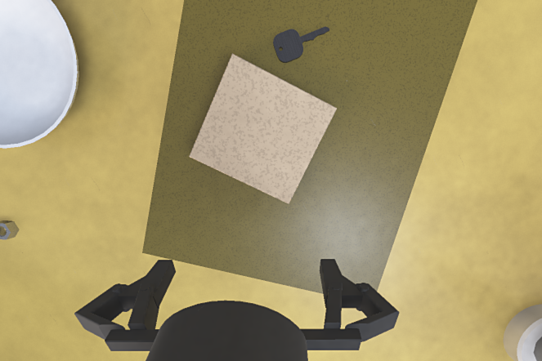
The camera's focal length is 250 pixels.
Looking at this frame, how far are the fingertips from the box at (262,130)?
=> 14.7 cm
In which lateral direction, left or right, does the bowl at (3,70) sit relative to the gripper?
=> left
how much do i slide the jaws over and up or down so they're lined up on the key at (293,43)
=> right: 3.4 cm, up: 12.1 cm
Report the distance the nut at (2,232) lies ahead of the fingertips along the gripper's heading.
=> 11.8 cm
Which direction along each gripper axis, and how far, to get the fingertips on the spot at (432,60)?
=> right: 18.0 cm, up: 10.6 cm, forward: 18.9 cm
How far are you from the spot at (448,286)? Measure from the fingertips.
=> 28.8 cm
Up or down from the gripper's aim in the wrist cam: how far to the spot at (15,163)?
=> up: 0.5 cm
What forward distance along the gripper's pointing direction separates the fingertips from the bowl at (3,70)?
=> 17.9 cm
